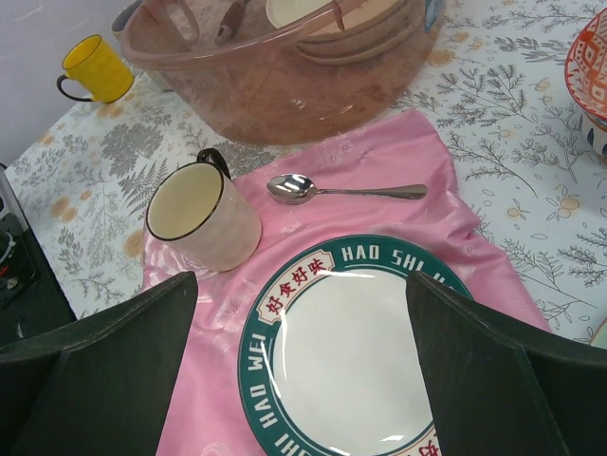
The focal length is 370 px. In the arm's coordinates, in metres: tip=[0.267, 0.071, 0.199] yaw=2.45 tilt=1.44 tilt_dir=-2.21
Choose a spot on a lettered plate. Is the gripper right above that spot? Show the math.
Lettered plate: at (332, 382)
Going straight down, the gripper lands at: (382, 371)
Error right in the picture ~ -0.040 m
Error up in the picture ~ -0.006 m
Picture right, in the arm's axes = (cos(yaw), sin(yaw)) = (cos(2.45), sin(2.45)) = (-0.770, 0.638)
Picture up, in the arm's axes = (-sin(yaw), cos(yaw)) = (-0.638, -0.770)
Move = error right * picture right + error up * picture up = -0.040 * (-0.770, 0.638) + (-0.006) * (-0.638, -0.770) = (0.035, -0.021) m
Goal = tip + move = (0.267, 0.071) + (0.035, -0.021) = (0.302, 0.050) m
Distance to move = sqrt(0.035**2 + (-0.021)**2) = 0.041 m
Lined up (within 0.02 m)? 0.041 >= 0.02, so no
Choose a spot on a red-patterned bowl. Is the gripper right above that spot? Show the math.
Red-patterned bowl: at (586, 59)
Going straight down, the gripper lands at: (382, 371)
Error right in the picture ~ 0.182 m
Error up in the picture ~ 0.183 m
Picture right, in the arm's axes = (cos(yaw), sin(yaw)) = (cos(2.45), sin(2.45)) = (-0.770, 0.638)
Picture up, in the arm's axes = (-sin(yaw), cos(yaw)) = (-0.638, -0.770)
Move = error right * picture right + error up * picture up = 0.182 * (-0.770, 0.638) + 0.183 * (-0.638, -0.770) = (-0.257, -0.025) m
Goal = tip + move = (0.267, 0.071) + (-0.257, -0.025) = (0.010, 0.046) m
Distance to move = sqrt((-0.257)**2 + (-0.025)**2) = 0.258 m
Lined up (within 0.02 m)? 0.258 >= 0.02, so no
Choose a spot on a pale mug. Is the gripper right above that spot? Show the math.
Pale mug: at (203, 195)
Going straight down, the gripper lands at: (382, 371)
Error right in the picture ~ -0.150 m
Error up in the picture ~ 0.165 m
Picture right, in the arm's axes = (cos(yaw), sin(yaw)) = (cos(2.45), sin(2.45)) = (-0.770, 0.638)
Picture up, in the arm's axes = (-sin(yaw), cos(yaw)) = (-0.638, -0.770)
Move = error right * picture right + error up * picture up = -0.150 * (-0.770, 0.638) + 0.165 * (-0.638, -0.770) = (0.010, -0.223) m
Goal = tip + move = (0.267, 0.071) + (0.010, -0.223) = (0.277, -0.152) m
Distance to move = sqrt(0.010**2 + (-0.223)**2) = 0.223 m
Lined up (within 0.02 m)? 0.223 >= 0.02, so no
